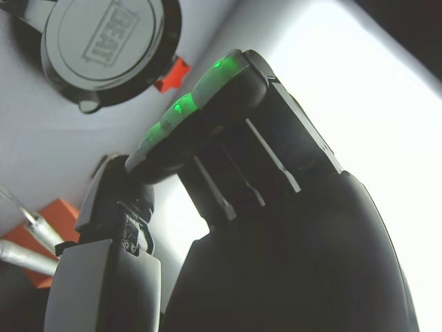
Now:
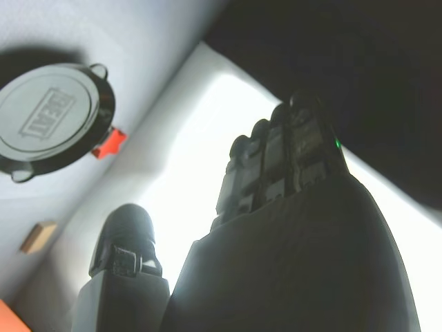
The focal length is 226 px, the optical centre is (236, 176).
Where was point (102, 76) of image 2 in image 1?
out of view
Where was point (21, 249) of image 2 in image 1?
[92, 177]
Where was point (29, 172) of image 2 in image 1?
[95, 103]
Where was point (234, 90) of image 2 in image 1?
[322, 10]
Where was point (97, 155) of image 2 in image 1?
[160, 89]
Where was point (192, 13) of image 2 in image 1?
out of view
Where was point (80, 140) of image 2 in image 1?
[144, 69]
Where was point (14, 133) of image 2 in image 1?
[77, 57]
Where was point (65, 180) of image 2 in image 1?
[129, 114]
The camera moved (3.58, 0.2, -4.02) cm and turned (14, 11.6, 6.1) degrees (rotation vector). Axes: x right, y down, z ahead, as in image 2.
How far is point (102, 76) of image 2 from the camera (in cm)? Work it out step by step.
Same point in image 1: out of view, so can't triangulate
Depth ≈ 27.7 cm
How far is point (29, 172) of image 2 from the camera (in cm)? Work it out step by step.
Same point in image 1: (95, 103)
Lens distortion: small
Corrected for the turn = (95, 103) rotated by (-14, -11.6, -6.1) degrees = (24, 173)
Parallax in x = 24 − 29 = -5 px, too small to triangulate
Depth ≈ 27.2 cm
